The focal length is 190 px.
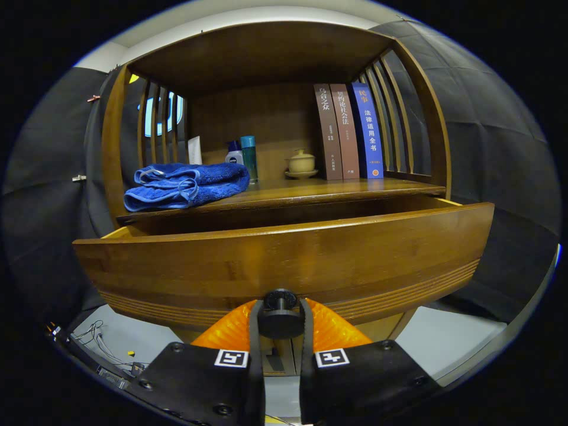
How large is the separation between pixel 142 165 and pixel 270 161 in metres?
0.346

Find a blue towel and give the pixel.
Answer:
[184, 186]

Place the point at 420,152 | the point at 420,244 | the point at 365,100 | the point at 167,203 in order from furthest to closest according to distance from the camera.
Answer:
the point at 420,152, the point at 365,100, the point at 167,203, the point at 420,244

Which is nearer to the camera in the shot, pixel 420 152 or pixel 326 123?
pixel 326 123

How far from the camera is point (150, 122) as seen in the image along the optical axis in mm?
333

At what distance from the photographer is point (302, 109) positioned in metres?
0.499

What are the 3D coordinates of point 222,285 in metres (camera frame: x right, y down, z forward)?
(-0.051, 0.067, 0.142)

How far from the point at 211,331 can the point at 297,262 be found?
83 millimetres

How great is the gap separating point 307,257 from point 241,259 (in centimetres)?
4.9

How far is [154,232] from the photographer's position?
0.882ft

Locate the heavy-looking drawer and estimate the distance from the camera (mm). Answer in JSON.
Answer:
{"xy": [285, 260], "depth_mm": 139}

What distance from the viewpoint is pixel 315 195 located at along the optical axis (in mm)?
232

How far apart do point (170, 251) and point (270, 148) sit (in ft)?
1.544

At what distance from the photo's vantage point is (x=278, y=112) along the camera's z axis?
1.647 feet

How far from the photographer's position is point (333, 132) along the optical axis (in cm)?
37.2

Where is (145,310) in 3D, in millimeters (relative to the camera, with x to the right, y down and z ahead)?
(-153, 120, 144)

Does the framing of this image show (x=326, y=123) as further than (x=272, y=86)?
No

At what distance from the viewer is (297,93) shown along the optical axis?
1.591 ft

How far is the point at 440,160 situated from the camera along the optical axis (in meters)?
0.215
